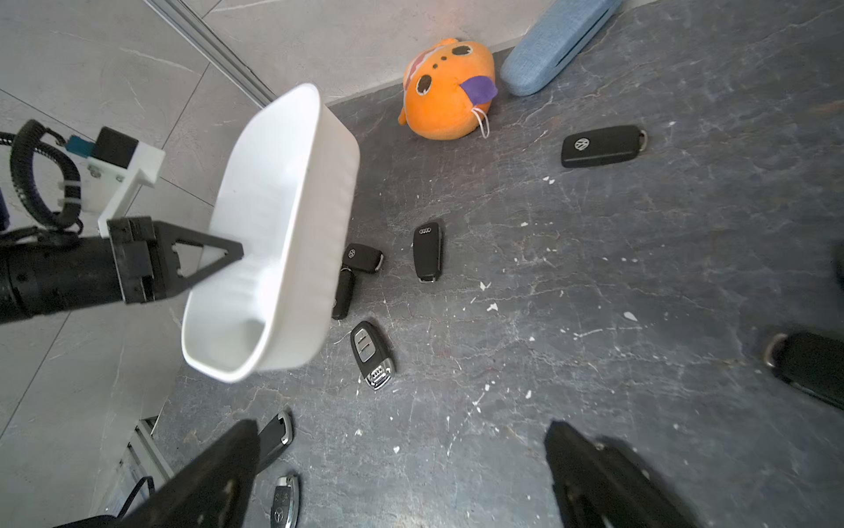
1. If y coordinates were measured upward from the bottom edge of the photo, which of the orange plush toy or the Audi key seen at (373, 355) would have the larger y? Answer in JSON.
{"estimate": "the orange plush toy"}
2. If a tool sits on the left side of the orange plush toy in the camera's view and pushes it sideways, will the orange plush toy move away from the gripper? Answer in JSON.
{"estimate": "yes"}
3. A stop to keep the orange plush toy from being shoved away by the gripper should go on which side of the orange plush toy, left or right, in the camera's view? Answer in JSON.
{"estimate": "right"}
